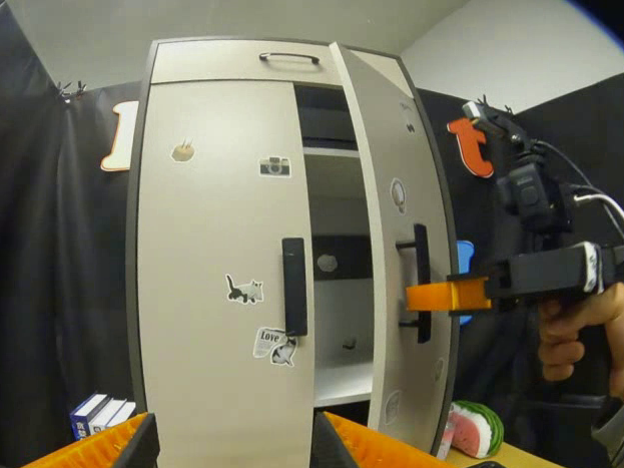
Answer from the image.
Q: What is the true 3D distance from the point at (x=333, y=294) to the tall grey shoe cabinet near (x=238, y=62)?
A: About 0.61 meters, straight-line.
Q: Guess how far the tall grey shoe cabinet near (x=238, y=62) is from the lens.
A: It's about 0.51 meters away.
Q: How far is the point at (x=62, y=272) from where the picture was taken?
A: 0.70 meters from the camera.
